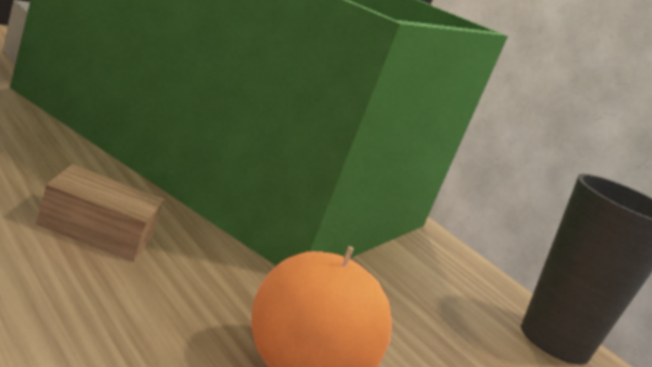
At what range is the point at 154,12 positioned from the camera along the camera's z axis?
512 mm

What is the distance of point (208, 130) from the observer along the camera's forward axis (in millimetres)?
501

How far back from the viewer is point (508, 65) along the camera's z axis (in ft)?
3.377

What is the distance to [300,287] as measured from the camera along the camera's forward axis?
1.166ft

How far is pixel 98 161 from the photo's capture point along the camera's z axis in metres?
0.532

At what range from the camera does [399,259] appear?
0.570 metres

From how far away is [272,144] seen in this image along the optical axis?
1.565 feet

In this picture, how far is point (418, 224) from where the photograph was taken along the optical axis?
638 millimetres

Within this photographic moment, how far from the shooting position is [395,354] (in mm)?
444
